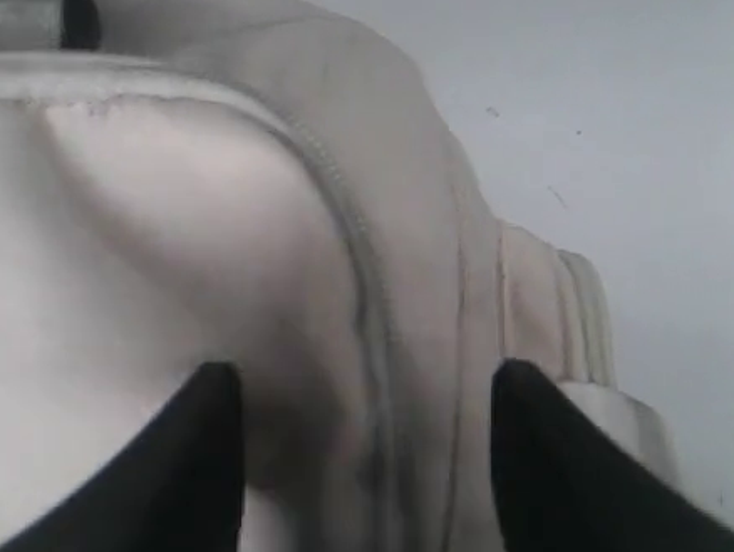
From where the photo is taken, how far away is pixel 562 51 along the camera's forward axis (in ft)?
1.43

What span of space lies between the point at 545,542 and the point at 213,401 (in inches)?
1.64

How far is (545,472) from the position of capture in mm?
91

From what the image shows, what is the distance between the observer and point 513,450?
104 millimetres

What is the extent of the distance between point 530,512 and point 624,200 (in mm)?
280

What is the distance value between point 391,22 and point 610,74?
0.13 metres

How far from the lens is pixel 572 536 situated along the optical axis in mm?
82

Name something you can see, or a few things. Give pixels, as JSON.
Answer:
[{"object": "zipper", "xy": [366, 257]}]

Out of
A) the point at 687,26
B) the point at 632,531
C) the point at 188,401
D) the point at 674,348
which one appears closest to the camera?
the point at 632,531

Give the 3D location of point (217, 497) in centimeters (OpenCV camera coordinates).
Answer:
(-1.8, 2.6, 10.1)

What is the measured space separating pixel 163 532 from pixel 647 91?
1.244 ft

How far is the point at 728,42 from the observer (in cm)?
42.3

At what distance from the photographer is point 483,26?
0.46 meters

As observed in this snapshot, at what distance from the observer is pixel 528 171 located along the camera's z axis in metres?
0.38

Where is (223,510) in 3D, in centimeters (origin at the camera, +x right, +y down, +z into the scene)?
(-1.8, 2.9, 10.5)

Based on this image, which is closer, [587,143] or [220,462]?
[220,462]

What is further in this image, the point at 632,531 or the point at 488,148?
the point at 488,148

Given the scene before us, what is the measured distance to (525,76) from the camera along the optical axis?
42.5 centimetres
